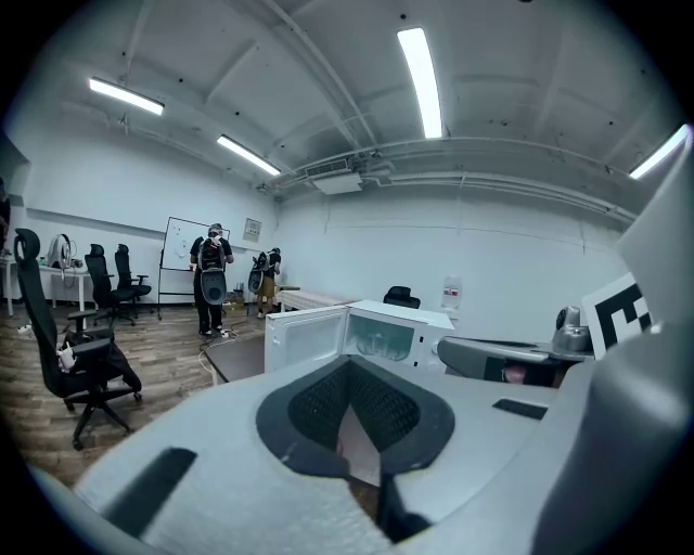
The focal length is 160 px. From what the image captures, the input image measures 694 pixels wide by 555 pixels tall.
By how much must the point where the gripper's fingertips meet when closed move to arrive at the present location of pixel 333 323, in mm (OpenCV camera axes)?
(-63, 137, 532)

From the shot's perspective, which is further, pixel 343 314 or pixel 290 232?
pixel 290 232

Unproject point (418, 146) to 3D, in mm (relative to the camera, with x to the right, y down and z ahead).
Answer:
(1133, -2075, 2091)

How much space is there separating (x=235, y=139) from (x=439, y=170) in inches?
139.07

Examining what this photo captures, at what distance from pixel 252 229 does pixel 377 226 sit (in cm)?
317.9

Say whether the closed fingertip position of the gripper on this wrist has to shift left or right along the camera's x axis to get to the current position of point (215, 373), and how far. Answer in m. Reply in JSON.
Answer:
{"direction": "left", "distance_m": 0.571}

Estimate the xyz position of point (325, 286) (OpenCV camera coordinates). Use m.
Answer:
(-0.452, 0.220, 3.468)

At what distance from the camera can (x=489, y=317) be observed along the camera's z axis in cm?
201.3

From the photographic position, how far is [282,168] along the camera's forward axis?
3.073 metres

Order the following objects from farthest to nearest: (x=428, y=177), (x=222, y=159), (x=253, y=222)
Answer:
(x=253, y=222)
(x=222, y=159)
(x=428, y=177)

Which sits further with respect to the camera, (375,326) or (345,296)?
(345,296)

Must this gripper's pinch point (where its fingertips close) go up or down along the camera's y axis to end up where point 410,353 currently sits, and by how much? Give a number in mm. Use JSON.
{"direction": "down", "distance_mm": 245}

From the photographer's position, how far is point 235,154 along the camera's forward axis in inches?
96.81

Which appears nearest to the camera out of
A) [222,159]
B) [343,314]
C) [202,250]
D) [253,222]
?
[343,314]

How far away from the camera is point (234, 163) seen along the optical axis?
8.849ft

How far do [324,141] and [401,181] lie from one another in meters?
1.566

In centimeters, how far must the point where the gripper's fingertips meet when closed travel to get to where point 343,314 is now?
57.3

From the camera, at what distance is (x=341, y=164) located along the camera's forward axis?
7.964 ft

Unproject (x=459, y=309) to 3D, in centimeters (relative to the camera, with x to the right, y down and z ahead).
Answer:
(175.8, 51.9, 225.1)

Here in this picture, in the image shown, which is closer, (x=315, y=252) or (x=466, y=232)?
(x=466, y=232)

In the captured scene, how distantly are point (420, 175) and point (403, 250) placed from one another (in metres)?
1.260

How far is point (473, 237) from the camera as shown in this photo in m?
2.203

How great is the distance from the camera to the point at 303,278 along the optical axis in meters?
3.801

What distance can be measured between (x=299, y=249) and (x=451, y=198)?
11.152 ft

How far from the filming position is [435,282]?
8.066ft

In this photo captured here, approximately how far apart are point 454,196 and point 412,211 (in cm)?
79.5

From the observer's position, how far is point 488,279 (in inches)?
81.32
